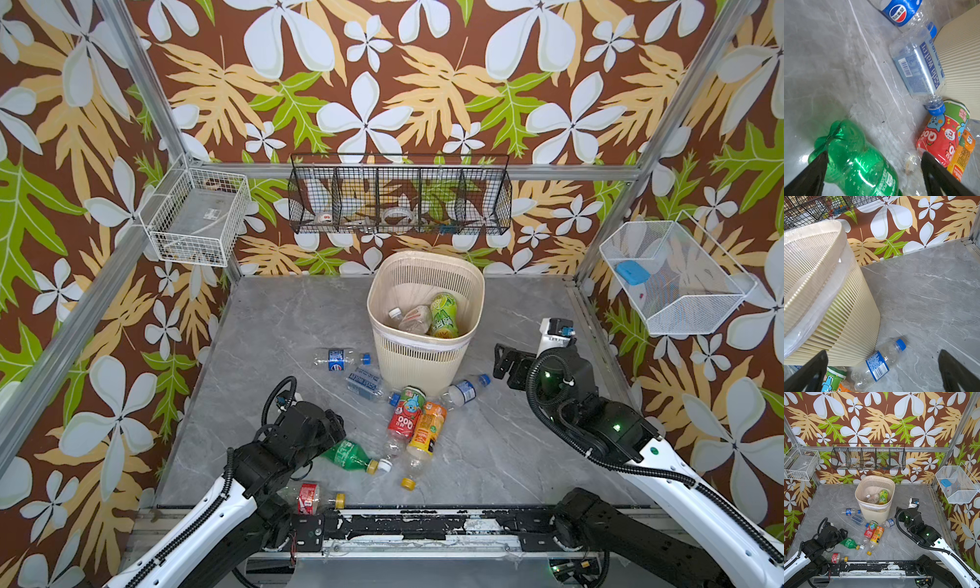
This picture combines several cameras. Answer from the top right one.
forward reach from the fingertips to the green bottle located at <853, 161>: 1.4 centimetres
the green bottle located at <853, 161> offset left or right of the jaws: left: 2.0 centimetres
